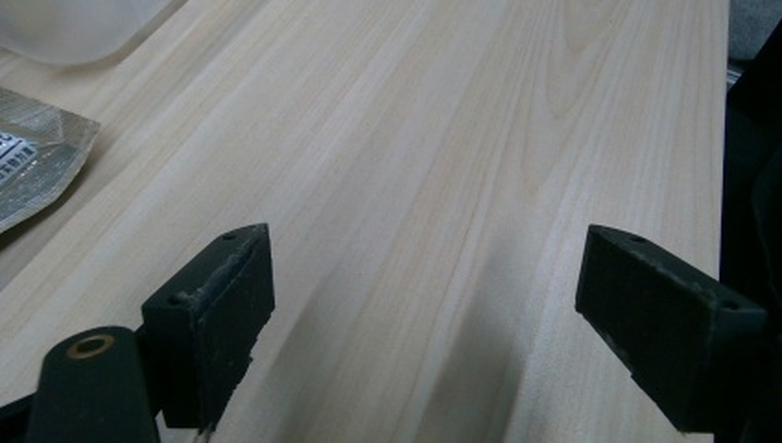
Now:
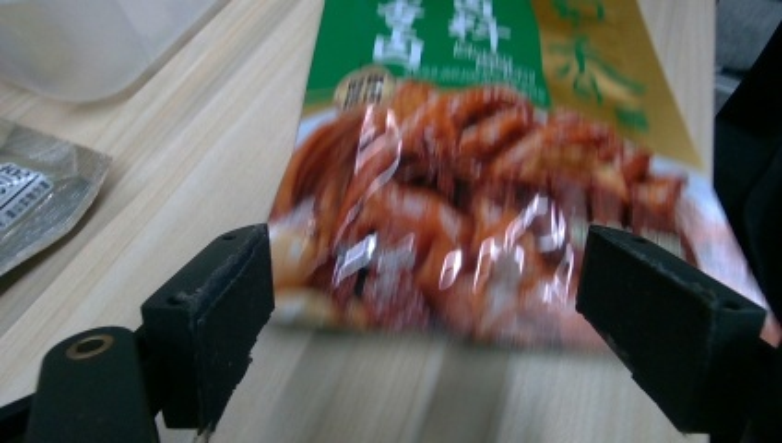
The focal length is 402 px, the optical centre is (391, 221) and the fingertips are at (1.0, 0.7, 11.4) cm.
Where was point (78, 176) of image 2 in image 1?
[64, 143]
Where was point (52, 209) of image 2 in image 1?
[36, 177]
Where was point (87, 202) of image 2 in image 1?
[74, 170]
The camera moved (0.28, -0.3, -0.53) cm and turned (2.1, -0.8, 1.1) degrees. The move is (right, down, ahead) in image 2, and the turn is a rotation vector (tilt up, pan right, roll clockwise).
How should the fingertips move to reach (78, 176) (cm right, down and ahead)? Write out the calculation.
In image 1: (64, 143)
Lens distortion: small
Corrected for the turn = (64, 143) rotated by (-2.1, 0.8, -1.1) degrees = (74, 165)
Disparity in y = 165 − 176 = -11 px
Pixels from centre = 165 − 221 = -56 px
Depth = (focal length × move down − pixels from centre × move ahead) / disparity = (402 × (-0.3) − (-56) × (-0.53)) / (-11) = (-120.6 − 29.68) / (-11) = -150.28 / (-11) = 13.7 cm
Right of the camera = (x − centre x) × depth / focal length = (78 − 391) × 13.7 / 402 = -10.7 cm
Down from the camera = (y − centre y) × depth / focal length = (176 − 221) × 13.7 / 402 = -1.5 cm
From the fingertips = (right, down, depth) − fingertips = (-10.7, -1.5, 13.7) − (1.0, 0.7, 11.4) = (-11.7, -2.2, 2.3) cm
Between the fingers? no
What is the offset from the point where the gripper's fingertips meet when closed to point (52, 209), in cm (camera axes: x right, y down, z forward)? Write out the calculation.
In image 1: (36, 177)
Lens distortion: small
Corrected for the turn = (36, 177) rotated by (-2.1, 0.8, -1.1) degrees = (46, 199)
Disparity in y = 199 − 209 = -10 px
Pixels from centre = 199 − 221 = -22 px
Depth = (focal length × move down − pixels from centre × move ahead) / disparity = (402 × (-0.3) − (-22) × (-0.53)) / (-10) = (-120.6 − 11.66) / (-10) = -132.26 / (-10) = 13.2 cm
Right of the camera = (x − centre x) × depth / focal length = (52 − 391) × 13.2 / 402 = -11.1 cm
Down from the camera = (y − centre y) × depth / focal length = (209 − 221) × 13.2 / 402 = -0.4 cm
From the fingertips = (right, down, depth) − fingertips = (-11.1, -0.4, 13.2) − (1.0, 0.7, 11.4) = (-12.1, -1.1, 1.8) cm
Between the fingers? no
